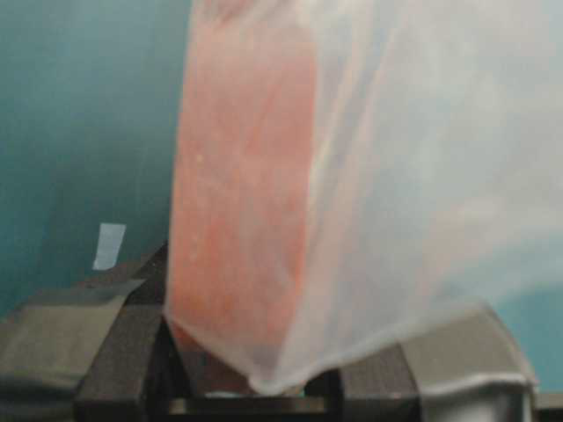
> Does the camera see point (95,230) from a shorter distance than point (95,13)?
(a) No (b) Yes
b
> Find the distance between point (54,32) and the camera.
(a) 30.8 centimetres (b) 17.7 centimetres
b
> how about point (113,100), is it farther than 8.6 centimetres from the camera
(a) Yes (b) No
a
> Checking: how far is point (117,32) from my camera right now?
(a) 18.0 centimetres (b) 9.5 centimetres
a
